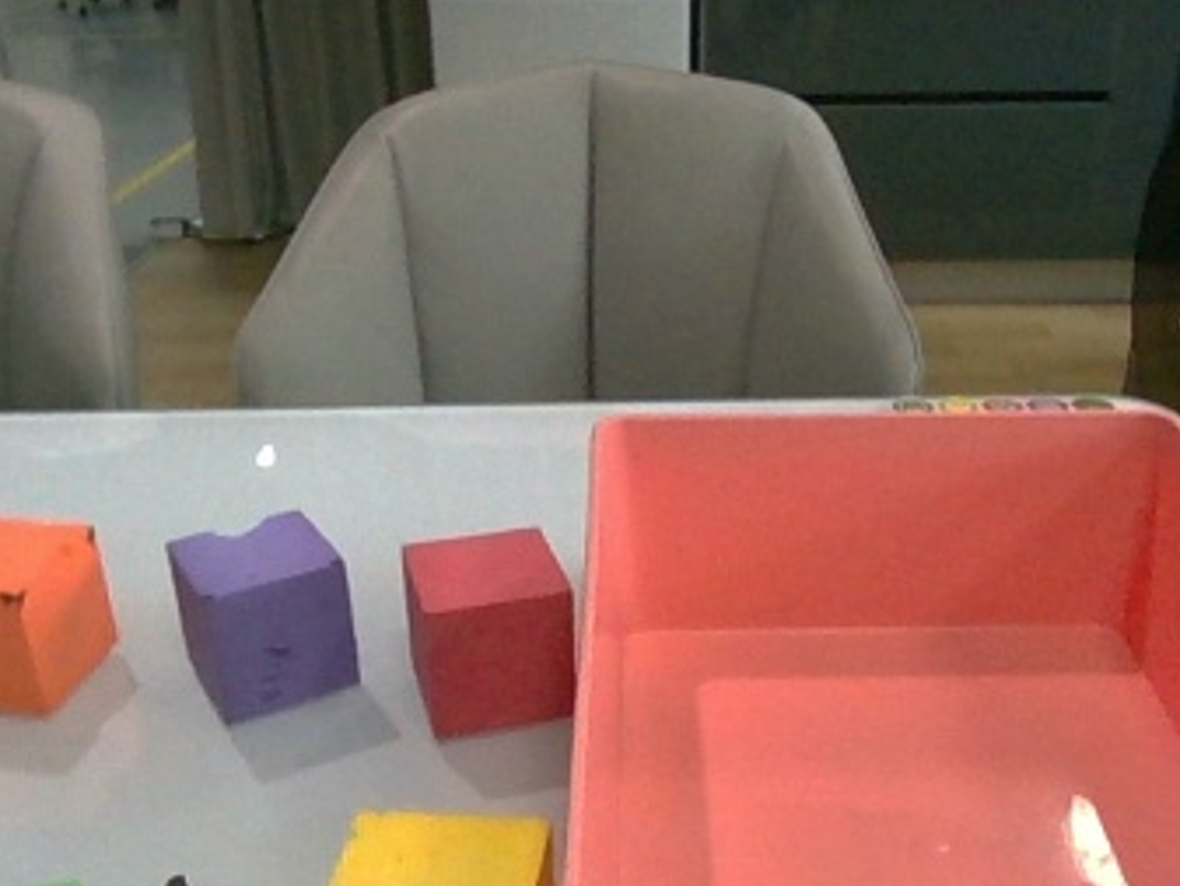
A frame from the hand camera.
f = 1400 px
Jaw opening for the purple cube seen at (267, 628)? Tell me briefly.
=> Approximately 6.6cm.
Can you tell how far the pink bin seen at (999, 768) is from the camera? Tell me briefly.
=> Estimated at 53.8cm.
